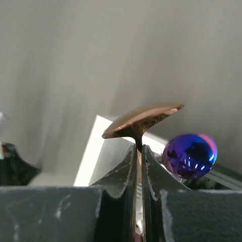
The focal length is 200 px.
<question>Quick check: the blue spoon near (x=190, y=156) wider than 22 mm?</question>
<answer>Yep.</answer>
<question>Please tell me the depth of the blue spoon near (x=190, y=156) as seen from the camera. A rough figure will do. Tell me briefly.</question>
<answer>Roughly 166 mm from the viewpoint.</answer>
